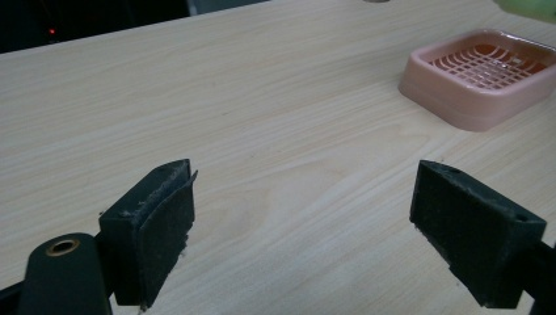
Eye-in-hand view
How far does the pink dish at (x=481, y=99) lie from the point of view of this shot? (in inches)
It's roughly 8.2 inches from the lens.
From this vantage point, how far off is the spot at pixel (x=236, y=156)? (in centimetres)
I'd estimate 21.3 centimetres.
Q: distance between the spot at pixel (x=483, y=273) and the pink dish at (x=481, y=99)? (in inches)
approx 7.3 inches
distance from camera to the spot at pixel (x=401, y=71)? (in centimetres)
The spot at pixel (x=401, y=71) sits about 29.2 centimetres away.
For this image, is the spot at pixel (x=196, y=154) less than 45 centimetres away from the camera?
yes
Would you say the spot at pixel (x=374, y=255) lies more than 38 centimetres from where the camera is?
no
